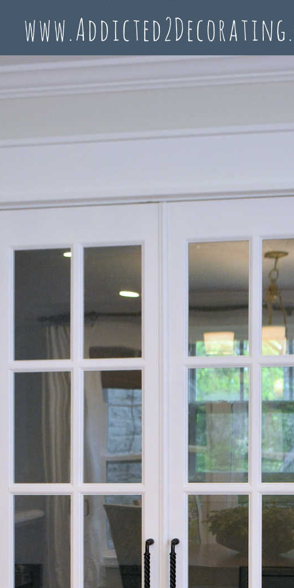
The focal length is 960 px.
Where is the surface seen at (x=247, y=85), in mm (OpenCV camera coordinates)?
(302, -616, 2931)

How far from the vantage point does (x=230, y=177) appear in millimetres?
2883

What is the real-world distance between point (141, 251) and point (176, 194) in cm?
20

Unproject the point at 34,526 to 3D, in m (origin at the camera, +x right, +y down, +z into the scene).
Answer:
(-0.35, 0.72, 2.91)

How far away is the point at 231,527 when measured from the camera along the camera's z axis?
109 inches

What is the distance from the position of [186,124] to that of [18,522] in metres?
1.32

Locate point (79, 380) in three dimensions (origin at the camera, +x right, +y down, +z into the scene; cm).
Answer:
(-21, 27, 293)

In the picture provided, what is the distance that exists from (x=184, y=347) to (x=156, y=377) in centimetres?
12

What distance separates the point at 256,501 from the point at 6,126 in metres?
1.40

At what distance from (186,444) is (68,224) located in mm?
766

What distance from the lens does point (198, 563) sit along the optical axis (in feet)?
9.13

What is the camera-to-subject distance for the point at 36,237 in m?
3.01

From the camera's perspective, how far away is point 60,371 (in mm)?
2960

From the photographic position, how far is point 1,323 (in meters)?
3.00

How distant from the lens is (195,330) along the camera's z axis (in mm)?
2883

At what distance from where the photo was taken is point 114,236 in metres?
2.96

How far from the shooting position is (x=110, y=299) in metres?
2.95

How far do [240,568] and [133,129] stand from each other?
4.46 ft
